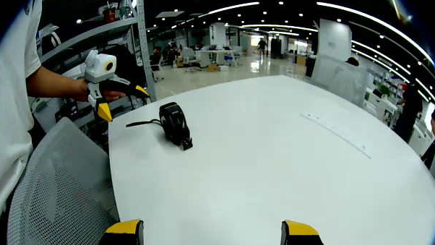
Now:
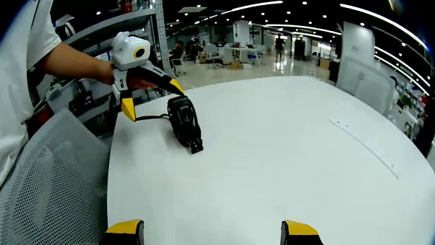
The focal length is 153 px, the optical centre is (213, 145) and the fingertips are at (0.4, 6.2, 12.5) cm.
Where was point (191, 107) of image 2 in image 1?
[181, 111]
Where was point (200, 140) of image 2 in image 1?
[190, 139]
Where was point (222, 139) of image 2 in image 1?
[208, 137]
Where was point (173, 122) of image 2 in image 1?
[166, 126]
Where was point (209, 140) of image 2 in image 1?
[197, 140]
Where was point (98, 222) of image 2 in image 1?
[104, 222]
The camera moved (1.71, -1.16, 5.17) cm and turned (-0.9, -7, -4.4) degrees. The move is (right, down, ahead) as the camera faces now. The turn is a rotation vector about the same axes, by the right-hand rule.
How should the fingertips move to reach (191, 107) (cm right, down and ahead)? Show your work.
Match in image 1: (181, 111)
Lens distortion: too large to triangulate
Depth ≈ 28.7 cm
Right of the camera ≈ -4.3 cm
Down from the camera ≈ -7.3 cm
Offset = (right, down, depth) - fingertips = (-4.3, -7.3, 28.7) - (0.4, 6.2, 12.5) = (-4.7, -13.5, 16.2) cm
Is that point where the fingertips would close? no
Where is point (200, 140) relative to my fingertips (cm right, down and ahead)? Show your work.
Match in image 1: (190, 139)
Lens distortion: small
With the camera's turn undone = (190, 139) rotated by (0.9, 7, 4.4) degrees = (209, 136)
Shift in x = 209 - 200 = 9 px, too small to triangulate
Depth ≈ 29.3 cm
Right of the camera ≈ -2.6 cm
Down from the camera ≈ -0.8 cm
Offset = (right, down, depth) - fingertips = (-2.6, -0.8, 29.3) - (0.4, 6.2, 12.5) = (-3.0, -7.0, 16.8) cm
Is that point where the fingertips would close? no
